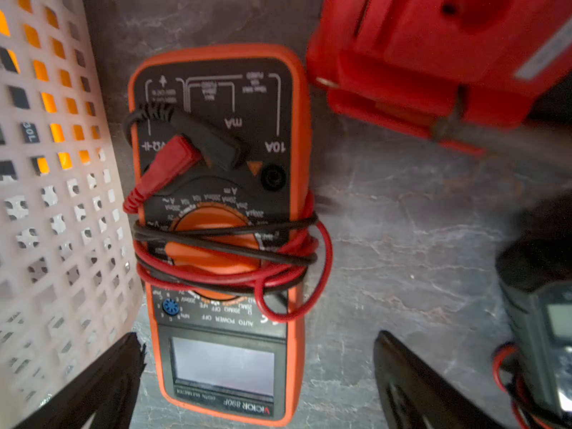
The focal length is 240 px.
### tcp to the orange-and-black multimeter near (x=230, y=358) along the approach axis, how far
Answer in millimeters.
Around 16 mm

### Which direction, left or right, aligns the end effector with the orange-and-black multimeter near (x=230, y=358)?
Left

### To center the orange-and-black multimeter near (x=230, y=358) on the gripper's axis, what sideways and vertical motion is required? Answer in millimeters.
Left 13 mm; down 30 mm

